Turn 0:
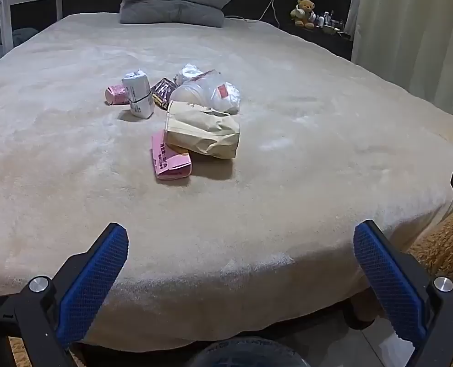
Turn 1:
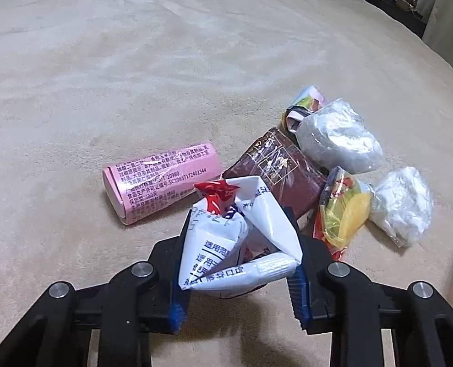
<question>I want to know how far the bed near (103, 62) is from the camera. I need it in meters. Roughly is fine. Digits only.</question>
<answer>0.23</answer>
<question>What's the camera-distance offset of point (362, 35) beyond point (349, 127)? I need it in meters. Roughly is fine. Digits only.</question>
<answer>0.35</answer>
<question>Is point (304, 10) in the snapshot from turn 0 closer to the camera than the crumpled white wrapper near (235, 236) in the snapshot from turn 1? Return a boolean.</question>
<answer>False</answer>
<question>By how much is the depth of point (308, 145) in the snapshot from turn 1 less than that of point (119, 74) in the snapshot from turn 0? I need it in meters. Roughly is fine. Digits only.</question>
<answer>0.36</answer>
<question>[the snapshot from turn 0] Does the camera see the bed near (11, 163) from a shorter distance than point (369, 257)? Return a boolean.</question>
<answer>False</answer>
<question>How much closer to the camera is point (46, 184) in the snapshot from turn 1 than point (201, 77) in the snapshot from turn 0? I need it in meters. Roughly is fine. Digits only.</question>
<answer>0.24</answer>
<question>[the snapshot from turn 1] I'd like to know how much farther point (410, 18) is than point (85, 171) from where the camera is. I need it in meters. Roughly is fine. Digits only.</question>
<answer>1.23</answer>
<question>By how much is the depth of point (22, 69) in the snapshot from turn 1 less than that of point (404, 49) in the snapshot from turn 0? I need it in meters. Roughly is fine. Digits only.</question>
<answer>1.25</answer>
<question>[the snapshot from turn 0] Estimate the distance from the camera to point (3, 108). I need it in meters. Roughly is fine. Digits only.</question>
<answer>0.36</answer>
